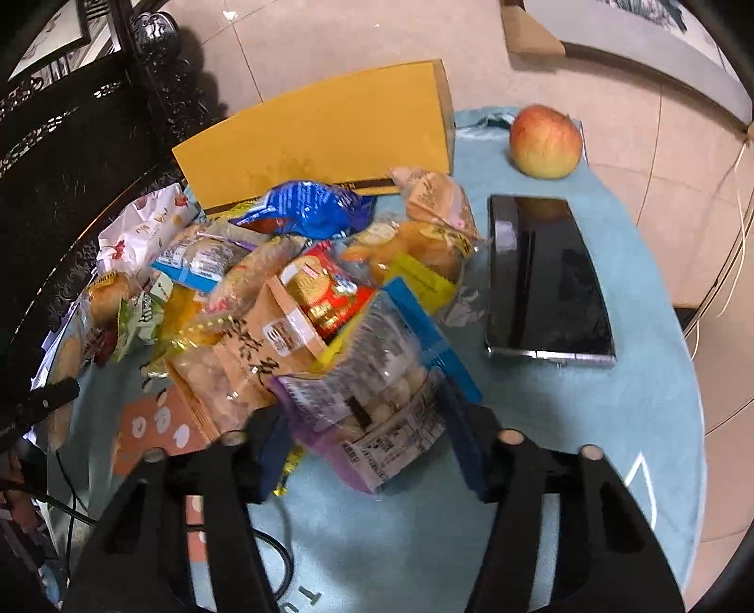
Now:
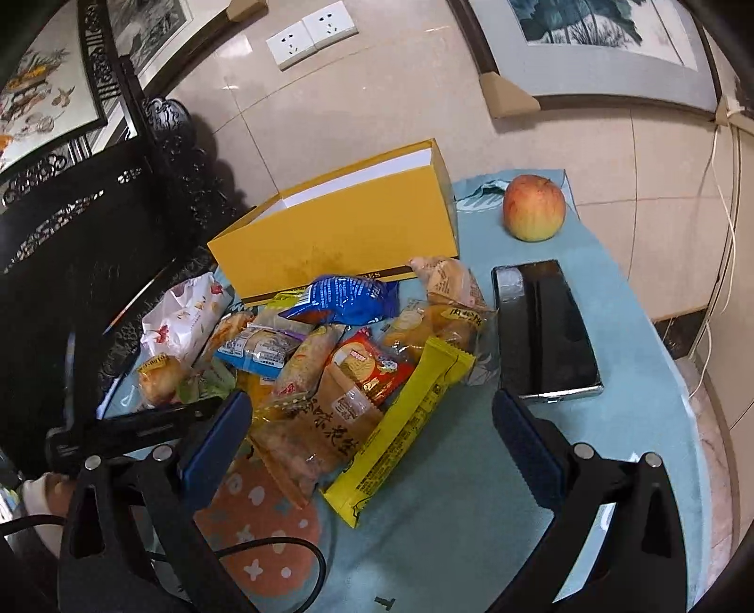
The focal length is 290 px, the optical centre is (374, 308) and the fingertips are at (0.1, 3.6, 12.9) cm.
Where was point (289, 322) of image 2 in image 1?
[242, 231]
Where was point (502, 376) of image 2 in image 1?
[489, 321]
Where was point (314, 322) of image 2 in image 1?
[269, 232]
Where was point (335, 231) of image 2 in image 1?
[308, 132]
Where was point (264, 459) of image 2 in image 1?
[181, 392]
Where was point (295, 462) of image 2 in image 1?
[216, 399]
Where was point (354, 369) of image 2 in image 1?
[303, 288]
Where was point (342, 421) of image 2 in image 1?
[273, 352]
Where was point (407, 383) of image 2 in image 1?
[364, 311]
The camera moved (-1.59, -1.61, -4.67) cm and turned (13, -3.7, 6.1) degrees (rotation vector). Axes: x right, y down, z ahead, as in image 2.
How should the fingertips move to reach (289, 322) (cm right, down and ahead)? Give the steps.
Same point in image 1: (242, 231)
Lens distortion: too large to triangulate
Depth ≈ 30.6 cm
Right of the camera ≈ -9.2 cm
Down from the camera ≈ 1.6 cm
Offset = (right, down, depth) - fingertips = (-9.2, 1.6, 30.6) - (0.1, 3.6, 12.9) = (-9.3, -2.0, 17.7) cm
Would closing now pinch that exact spot? no
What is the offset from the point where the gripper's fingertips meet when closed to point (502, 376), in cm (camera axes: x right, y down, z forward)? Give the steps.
Same point in image 1: (489, 321)
Lens distortion: too large to triangulate
Depth ≈ 17.9 cm
Right of the camera ≈ 8.7 cm
Down from the camera ≈ 4.7 cm
Offset = (right, down, depth) - fingertips = (8.7, 4.7, 17.9) - (0.1, 3.6, 12.9) = (8.6, 1.1, 5.0) cm
Would closing now pinch that exact spot? no
